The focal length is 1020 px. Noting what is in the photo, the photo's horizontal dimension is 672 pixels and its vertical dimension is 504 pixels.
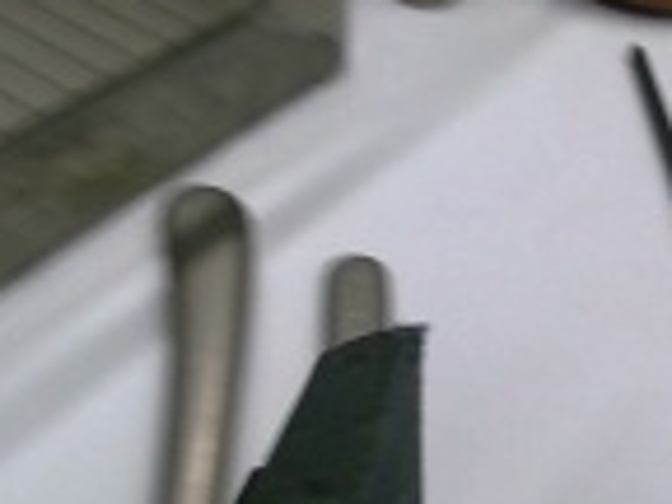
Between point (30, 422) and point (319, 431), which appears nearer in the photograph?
point (319, 431)

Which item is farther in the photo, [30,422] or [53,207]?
[53,207]

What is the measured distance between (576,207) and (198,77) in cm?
8.8

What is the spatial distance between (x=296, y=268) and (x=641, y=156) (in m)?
0.09

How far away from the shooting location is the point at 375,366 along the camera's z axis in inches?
3.80

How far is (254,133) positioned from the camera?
0.830 ft

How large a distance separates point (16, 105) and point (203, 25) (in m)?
0.04

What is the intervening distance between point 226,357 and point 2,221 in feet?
0.16

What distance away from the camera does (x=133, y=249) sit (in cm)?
22.2

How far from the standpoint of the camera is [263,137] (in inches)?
9.90

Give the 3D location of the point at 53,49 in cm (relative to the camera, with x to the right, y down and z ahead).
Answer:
(-4.9, -3.5, 19.6)

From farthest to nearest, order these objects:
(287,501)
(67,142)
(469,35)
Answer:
(469,35) > (67,142) > (287,501)

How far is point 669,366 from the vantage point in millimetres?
199

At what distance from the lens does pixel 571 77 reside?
27.4cm

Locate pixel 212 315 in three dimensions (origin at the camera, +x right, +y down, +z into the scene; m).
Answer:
(-0.023, 0.013, 0.203)

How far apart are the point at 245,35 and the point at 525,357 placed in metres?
0.10

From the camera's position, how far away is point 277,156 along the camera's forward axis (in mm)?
247

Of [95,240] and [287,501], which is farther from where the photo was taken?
[95,240]

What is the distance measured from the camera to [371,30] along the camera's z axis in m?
0.29

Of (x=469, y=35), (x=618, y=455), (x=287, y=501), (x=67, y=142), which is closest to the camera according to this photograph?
(x=287, y=501)

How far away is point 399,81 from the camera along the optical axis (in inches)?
10.65

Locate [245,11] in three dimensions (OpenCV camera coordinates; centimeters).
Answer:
(-1.8, -5.1, 23.0)
